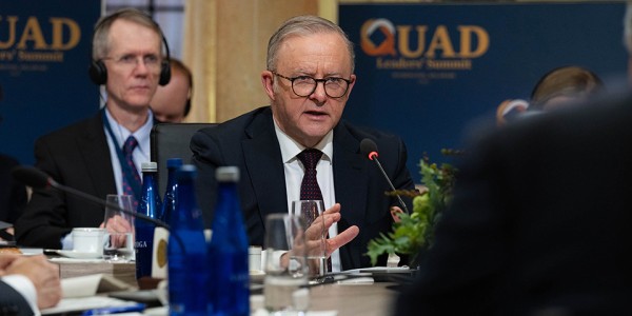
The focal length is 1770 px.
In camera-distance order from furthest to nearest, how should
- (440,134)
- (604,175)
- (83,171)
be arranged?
(440,134), (83,171), (604,175)

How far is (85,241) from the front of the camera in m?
5.71

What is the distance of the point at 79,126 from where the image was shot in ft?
27.2

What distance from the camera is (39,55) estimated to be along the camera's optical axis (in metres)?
10.5

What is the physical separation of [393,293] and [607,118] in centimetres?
257

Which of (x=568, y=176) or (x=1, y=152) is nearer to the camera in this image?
(x=568, y=176)

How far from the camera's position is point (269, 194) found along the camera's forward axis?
617 cm

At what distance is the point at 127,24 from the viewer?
8.59 m

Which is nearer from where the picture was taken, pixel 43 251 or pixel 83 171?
pixel 43 251

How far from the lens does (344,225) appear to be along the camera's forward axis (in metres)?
6.20

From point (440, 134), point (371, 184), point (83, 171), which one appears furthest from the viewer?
point (440, 134)

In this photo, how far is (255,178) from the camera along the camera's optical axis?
6.20 metres

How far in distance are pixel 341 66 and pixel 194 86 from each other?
226 inches

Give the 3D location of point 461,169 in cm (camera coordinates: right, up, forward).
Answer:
(17, -1, 203)

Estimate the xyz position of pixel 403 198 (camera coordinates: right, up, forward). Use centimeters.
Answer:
(32, -15, 643)

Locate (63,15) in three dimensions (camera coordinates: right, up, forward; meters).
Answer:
(-1.51, 0.85, 10.57)

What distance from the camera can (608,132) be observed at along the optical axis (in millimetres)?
1843

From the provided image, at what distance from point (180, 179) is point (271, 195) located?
284 centimetres

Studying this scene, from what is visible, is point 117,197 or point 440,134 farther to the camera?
point 440,134

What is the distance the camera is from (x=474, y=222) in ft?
6.44

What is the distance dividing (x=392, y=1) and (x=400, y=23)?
0.13m

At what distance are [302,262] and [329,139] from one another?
9.37 ft

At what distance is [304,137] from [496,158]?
4446mm
